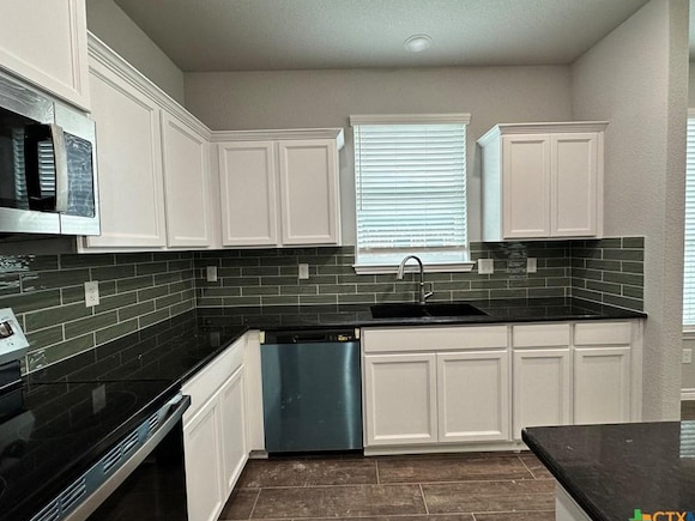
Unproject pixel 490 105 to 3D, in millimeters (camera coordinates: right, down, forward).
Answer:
(1122, -1210, 2903)

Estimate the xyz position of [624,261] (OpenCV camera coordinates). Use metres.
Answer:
(1.79, 0.01, 2.38)

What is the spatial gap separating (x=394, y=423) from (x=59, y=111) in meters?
2.26

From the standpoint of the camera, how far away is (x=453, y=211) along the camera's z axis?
2980 mm

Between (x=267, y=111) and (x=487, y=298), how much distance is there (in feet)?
7.40

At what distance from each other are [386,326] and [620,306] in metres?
1.56

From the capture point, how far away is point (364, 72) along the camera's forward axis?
2883 mm

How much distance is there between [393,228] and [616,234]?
1.52 meters

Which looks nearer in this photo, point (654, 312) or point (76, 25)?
point (76, 25)

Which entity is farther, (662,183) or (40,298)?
(662,183)

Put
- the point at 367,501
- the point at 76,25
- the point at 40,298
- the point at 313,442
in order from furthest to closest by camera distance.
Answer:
the point at 313,442
the point at 367,501
the point at 40,298
the point at 76,25

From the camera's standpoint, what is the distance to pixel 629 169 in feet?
7.63

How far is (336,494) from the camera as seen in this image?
209 centimetres

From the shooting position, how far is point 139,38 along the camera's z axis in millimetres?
2294

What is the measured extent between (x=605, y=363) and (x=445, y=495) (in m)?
1.29

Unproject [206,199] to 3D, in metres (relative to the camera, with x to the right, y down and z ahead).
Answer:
(-0.93, -0.40, 2.49)

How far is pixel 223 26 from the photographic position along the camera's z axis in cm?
229

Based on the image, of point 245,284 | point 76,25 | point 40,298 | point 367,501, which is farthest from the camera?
point 245,284

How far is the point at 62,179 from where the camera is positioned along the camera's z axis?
3.36 ft

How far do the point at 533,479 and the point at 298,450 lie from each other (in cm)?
141

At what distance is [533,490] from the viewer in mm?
2062

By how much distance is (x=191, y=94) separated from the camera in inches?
114
